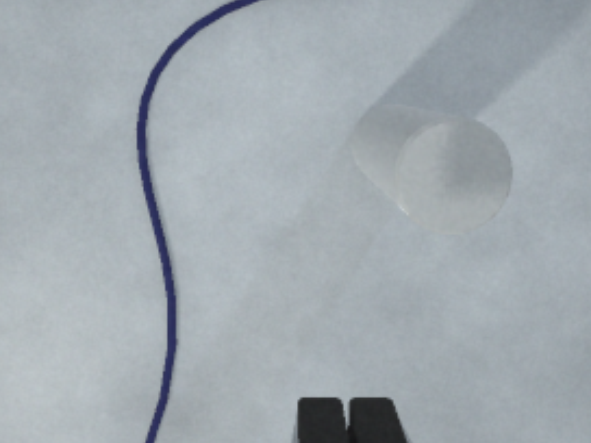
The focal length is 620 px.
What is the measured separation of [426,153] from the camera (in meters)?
0.161

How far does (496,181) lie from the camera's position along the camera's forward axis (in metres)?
0.164

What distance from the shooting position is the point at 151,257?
0.253 metres

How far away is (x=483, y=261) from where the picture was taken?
0.260 m

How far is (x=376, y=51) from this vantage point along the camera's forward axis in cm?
23.9

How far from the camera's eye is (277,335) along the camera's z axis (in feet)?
0.864

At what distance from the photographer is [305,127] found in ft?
0.801

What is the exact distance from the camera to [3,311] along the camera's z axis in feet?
0.839

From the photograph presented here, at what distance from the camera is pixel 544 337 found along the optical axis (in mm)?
269
